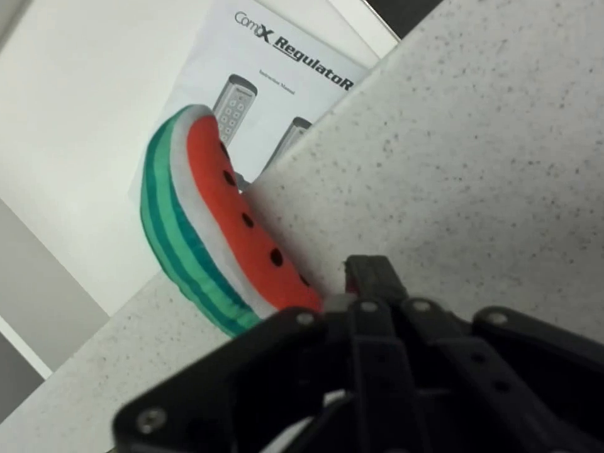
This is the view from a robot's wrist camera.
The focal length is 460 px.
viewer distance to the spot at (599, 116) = 192 mm
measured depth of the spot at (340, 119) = 215 mm
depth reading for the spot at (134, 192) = 428 mm
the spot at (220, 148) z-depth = 214 mm
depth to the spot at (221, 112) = 389 mm
